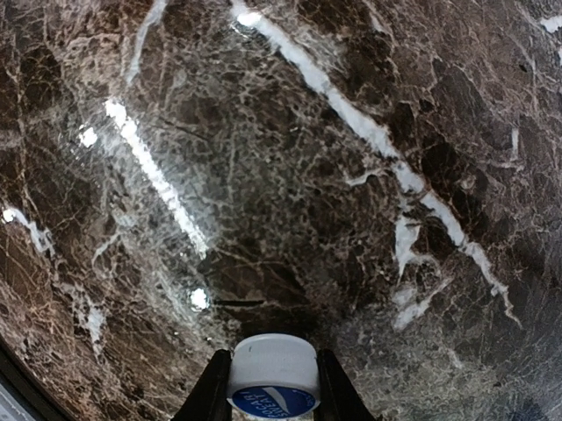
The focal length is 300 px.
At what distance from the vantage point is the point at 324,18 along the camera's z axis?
2.91 inches

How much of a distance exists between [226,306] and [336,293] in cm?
3.7

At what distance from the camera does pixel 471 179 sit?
0.277 ft

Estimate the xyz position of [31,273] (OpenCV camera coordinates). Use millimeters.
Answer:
(-104, 26, 98)

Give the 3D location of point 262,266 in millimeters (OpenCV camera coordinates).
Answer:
(-3, 17, 93)

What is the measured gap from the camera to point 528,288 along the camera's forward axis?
9.5 cm

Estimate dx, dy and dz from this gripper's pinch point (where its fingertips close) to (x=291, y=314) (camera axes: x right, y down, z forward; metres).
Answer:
(0.006, -0.017, 0.004)

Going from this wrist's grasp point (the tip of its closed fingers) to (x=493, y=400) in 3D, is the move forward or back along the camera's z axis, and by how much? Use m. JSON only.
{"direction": "forward", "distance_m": 0.020}

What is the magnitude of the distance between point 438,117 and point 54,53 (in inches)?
5.15

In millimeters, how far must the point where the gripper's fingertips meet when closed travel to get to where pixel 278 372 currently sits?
22

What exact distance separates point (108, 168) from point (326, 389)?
0.094m

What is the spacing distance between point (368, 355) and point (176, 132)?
0.340 feet

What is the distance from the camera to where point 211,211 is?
89 millimetres

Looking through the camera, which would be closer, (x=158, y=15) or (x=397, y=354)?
(x=158, y=15)

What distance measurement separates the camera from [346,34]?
75 mm

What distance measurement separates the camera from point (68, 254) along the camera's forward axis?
3.74 inches

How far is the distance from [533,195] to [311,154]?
8.9 cm

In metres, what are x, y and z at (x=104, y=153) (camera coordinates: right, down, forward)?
(-0.054, -0.019, 0.085)

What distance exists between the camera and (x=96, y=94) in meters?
0.080

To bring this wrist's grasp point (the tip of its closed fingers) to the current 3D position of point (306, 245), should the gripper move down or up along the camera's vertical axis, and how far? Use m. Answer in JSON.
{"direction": "up", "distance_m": 0.042}

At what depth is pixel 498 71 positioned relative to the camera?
7.4 cm

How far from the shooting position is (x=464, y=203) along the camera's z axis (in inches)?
3.41

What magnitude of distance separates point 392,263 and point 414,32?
0.074m

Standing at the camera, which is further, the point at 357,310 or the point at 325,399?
the point at 357,310

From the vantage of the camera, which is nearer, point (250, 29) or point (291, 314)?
point (250, 29)
